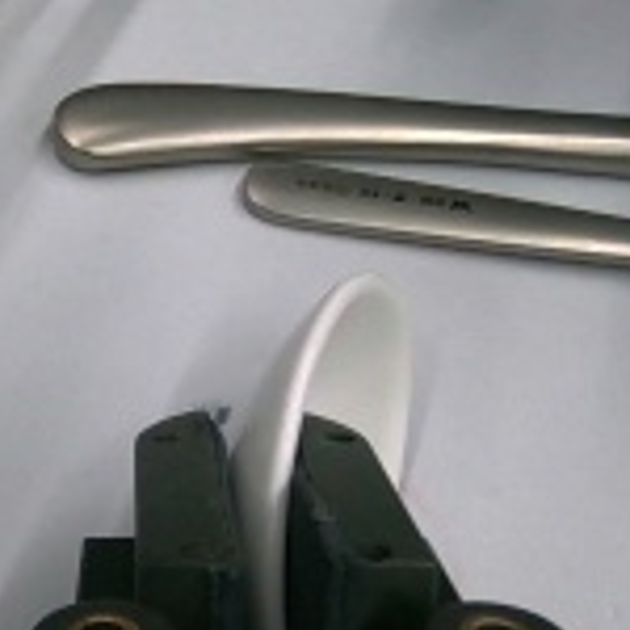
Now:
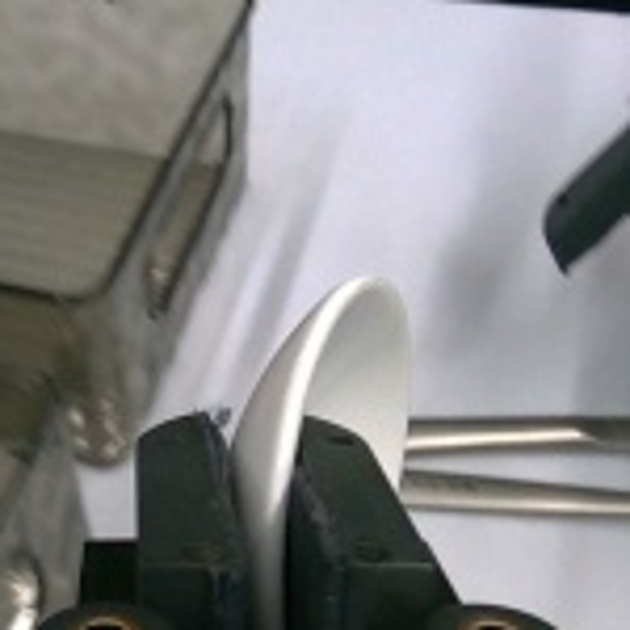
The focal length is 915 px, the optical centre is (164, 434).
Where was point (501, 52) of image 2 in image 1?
out of view
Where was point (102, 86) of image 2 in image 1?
out of view
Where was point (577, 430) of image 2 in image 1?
out of view
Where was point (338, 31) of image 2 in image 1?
out of view
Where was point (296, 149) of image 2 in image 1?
out of view
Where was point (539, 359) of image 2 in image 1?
[581, 45]
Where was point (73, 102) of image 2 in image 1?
out of view
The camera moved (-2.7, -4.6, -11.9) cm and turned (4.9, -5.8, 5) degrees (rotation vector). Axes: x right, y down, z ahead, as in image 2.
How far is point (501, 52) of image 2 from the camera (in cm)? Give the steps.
Same point in image 1: out of view, so can't triangulate
Depth by eye ≈ 39.6 cm
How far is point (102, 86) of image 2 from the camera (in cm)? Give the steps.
Same point in image 1: out of view, so can't triangulate
Depth by eye ≈ 35.6 cm
